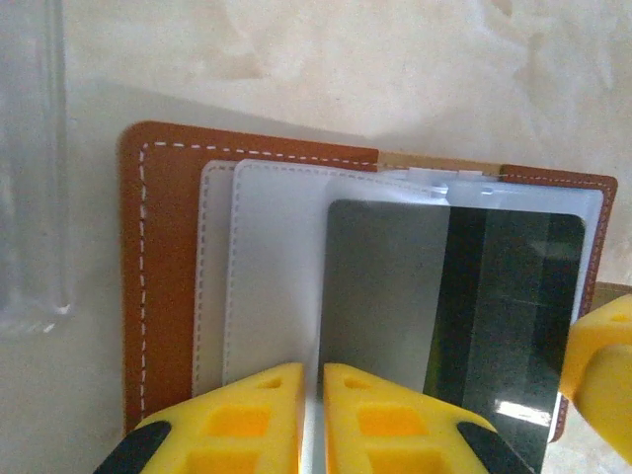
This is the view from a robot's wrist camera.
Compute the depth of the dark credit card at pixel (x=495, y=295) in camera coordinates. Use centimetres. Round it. About 10 centimetres
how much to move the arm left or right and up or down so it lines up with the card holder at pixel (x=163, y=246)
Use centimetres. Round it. Left by 3 centimetres / up by 4 centimetres
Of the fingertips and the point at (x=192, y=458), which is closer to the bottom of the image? The point at (x=192, y=458)
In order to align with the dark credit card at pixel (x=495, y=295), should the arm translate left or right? Right
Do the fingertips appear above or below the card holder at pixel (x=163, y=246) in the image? Below
